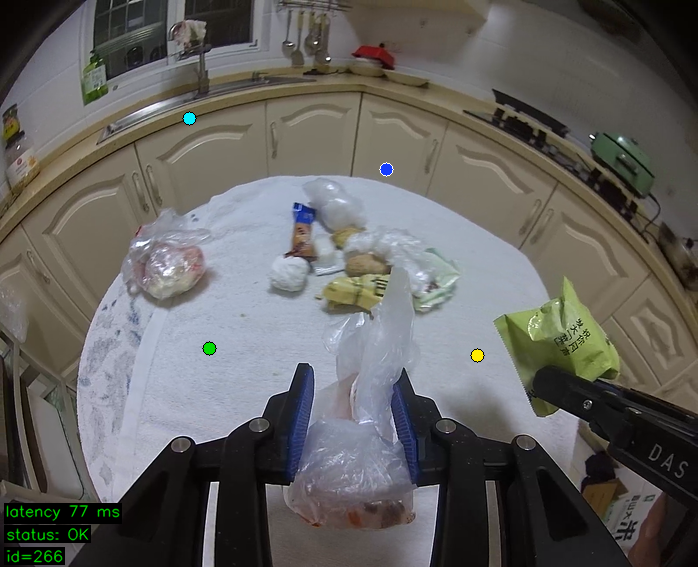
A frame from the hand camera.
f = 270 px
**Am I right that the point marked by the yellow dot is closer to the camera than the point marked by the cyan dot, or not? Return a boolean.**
true

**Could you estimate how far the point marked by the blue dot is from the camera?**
38.5 inches

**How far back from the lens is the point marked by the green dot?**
8.5 inches

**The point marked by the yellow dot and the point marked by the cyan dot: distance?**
32.3 inches

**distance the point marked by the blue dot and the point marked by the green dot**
39.1 inches

